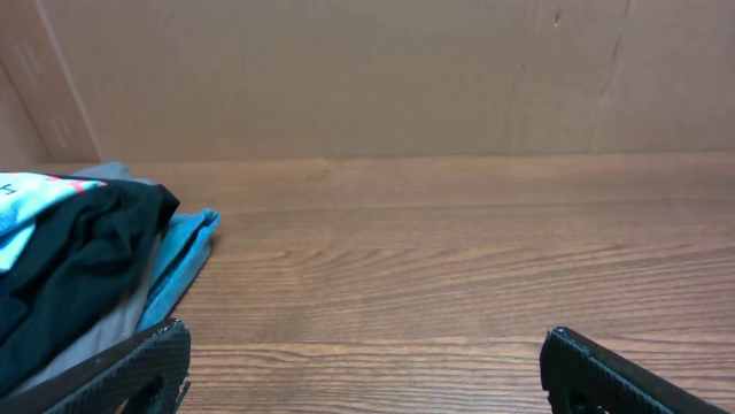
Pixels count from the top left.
Question: Which direction, left or right, aligns the end effector with the cloth at column 31, row 191?
Answer: Left

Question: How far apart sideways are the gripper tips and the black garment at column 80, row 263, and in what direction? No need to be exact.
Answer: Left by 8 inches

Question: Tool tip moves 3 inches along its heading. Still short of the cloth at column 31, row 191 afterwards? Return a boolean.
Answer: True

